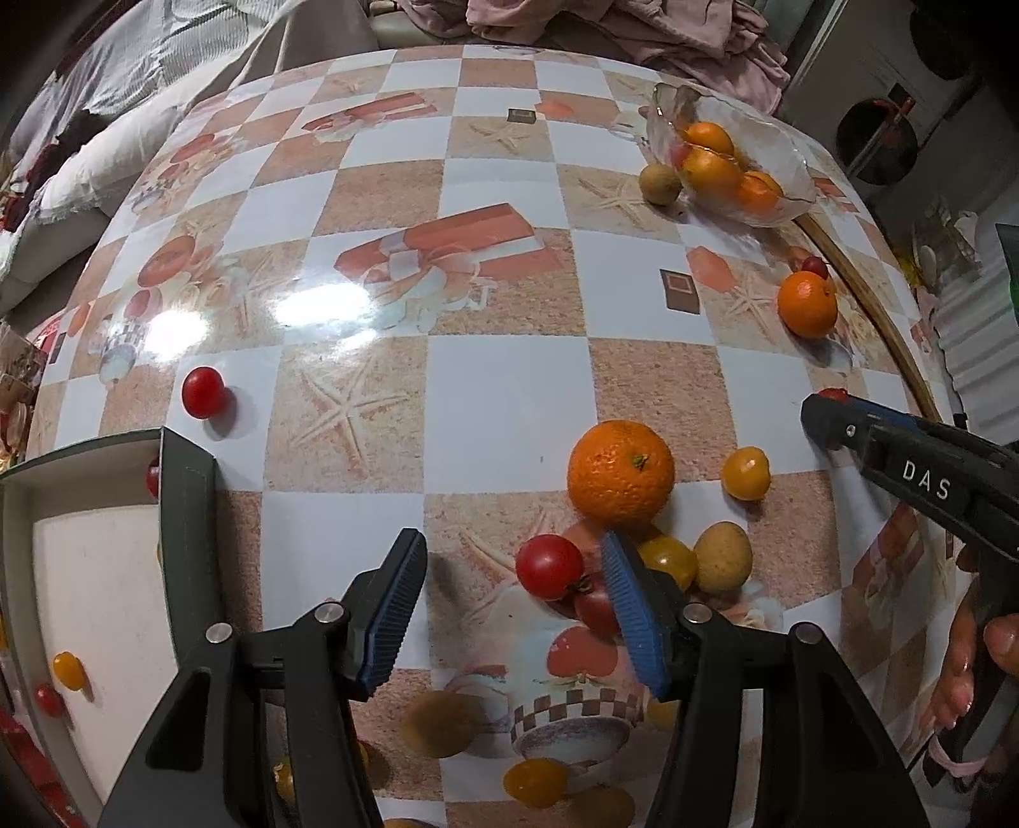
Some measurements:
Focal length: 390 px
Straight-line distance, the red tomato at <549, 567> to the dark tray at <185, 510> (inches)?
Estimated: 5.1 inches.
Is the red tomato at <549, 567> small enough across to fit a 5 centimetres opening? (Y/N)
Y.
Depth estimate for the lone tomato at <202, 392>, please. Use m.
0.122 metres or so.
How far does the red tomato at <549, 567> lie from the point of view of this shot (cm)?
I'd say 11.6 centimetres.
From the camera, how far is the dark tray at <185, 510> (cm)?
Around 10.3 centimetres.
